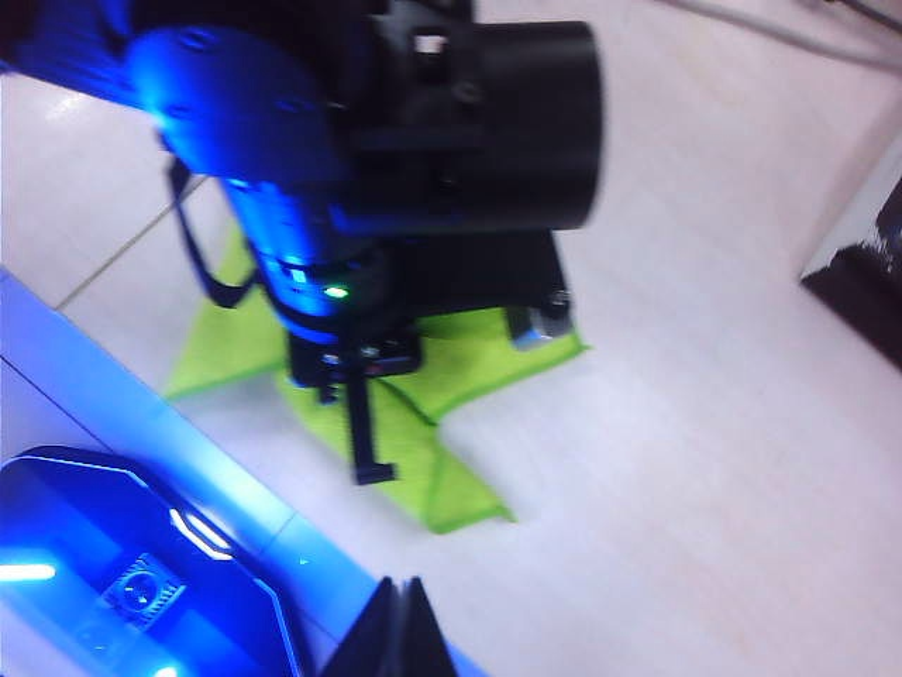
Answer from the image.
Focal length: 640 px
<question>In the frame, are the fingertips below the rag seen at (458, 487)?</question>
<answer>Yes.</answer>
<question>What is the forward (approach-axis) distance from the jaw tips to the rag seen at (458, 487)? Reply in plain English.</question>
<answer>The rag seen at (458, 487): 19.9 cm.</answer>
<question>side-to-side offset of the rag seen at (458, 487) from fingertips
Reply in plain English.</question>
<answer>About 0.5 cm to the right, I think.</answer>
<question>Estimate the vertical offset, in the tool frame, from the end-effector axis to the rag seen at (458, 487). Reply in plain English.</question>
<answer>It's 17.7 cm down in the gripper's frame.</answer>
